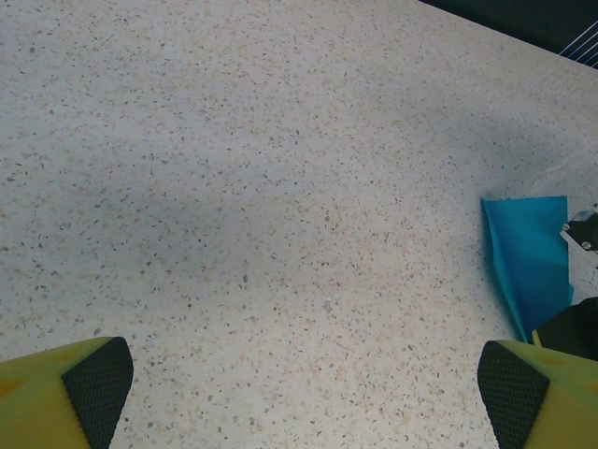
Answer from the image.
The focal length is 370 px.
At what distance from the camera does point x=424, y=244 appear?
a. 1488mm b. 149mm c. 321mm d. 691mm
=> c.
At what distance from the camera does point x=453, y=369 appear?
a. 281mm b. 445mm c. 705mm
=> a.
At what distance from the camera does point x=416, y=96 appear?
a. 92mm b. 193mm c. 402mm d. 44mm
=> c.
